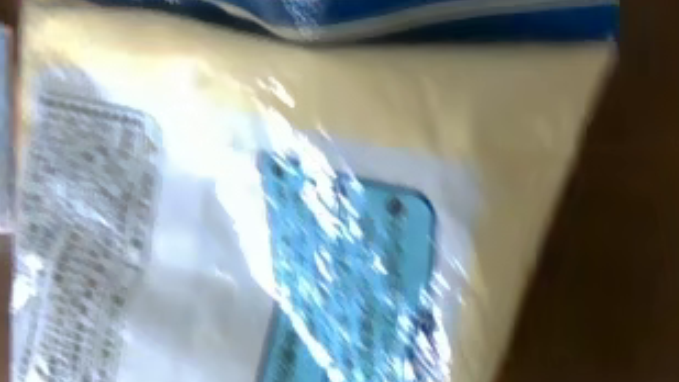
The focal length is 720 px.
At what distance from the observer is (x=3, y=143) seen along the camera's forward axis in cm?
26.4

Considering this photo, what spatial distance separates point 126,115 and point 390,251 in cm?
6.1

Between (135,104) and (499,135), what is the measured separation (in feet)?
0.225

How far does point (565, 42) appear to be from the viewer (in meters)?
0.100

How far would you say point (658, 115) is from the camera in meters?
0.099

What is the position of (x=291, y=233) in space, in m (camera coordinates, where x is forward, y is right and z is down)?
(0.109, -0.007, 0.007)

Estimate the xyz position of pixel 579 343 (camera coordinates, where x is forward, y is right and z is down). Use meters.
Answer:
(0.108, 0.037, 0.024)

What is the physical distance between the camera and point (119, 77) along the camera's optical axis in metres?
0.134

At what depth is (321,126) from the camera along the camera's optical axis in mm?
107

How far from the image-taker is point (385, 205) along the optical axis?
0.330ft

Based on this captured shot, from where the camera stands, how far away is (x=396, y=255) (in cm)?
10.0

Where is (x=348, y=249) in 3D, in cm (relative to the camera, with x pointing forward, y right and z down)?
(10.3, 0.1, 0.9)

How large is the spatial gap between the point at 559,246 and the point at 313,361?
0.042m

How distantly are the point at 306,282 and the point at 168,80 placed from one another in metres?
0.045

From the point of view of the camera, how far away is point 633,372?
10.2 cm

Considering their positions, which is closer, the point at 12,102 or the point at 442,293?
the point at 442,293

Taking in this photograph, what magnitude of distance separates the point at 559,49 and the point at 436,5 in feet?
0.061

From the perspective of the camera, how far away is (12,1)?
0.271m
